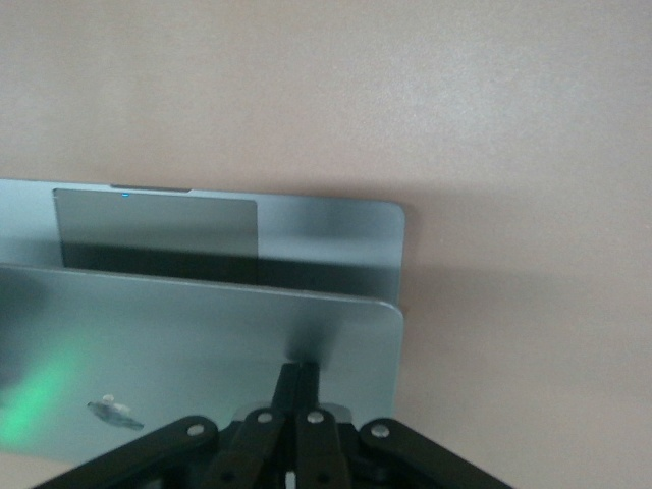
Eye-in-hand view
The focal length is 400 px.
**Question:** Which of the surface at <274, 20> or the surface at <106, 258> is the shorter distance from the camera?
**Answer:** The surface at <274, 20> is closer.

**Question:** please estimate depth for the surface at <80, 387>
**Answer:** Roughly 19.2 cm from the viewpoint.

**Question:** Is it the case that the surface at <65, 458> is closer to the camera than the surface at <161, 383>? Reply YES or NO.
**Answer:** NO

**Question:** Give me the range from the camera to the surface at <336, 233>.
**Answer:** It's 22.0 cm away.

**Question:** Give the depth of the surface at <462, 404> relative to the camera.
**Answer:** The camera is 24.4 cm from the surface at <462, 404>.

